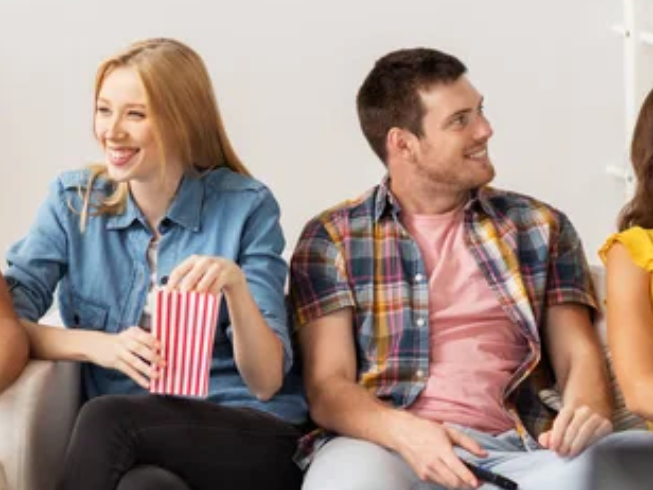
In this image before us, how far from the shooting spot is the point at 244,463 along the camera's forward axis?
2760mm

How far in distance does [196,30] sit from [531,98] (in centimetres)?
93

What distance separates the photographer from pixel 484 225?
302cm

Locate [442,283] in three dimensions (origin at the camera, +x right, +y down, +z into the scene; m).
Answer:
(0.19, 0.06, 2.98)

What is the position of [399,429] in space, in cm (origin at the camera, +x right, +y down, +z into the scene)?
(11, 28, 275)

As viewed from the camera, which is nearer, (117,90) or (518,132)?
(117,90)

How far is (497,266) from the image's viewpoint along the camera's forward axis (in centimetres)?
298

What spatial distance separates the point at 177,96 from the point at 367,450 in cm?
66

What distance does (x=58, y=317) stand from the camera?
10.1 feet

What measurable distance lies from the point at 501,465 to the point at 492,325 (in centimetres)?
28

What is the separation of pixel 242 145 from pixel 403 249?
6.02 ft

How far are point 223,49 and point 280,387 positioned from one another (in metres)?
1.94

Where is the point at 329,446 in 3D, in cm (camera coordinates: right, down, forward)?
(1, 31, 279)

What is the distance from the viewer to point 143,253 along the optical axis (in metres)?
2.97

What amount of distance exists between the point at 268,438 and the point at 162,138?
52cm

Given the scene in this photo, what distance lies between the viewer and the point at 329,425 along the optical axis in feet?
9.31

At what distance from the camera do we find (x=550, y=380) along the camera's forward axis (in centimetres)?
304

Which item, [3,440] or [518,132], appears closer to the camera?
[3,440]

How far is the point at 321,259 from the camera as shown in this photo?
297 centimetres

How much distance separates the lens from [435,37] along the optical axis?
4.78 m
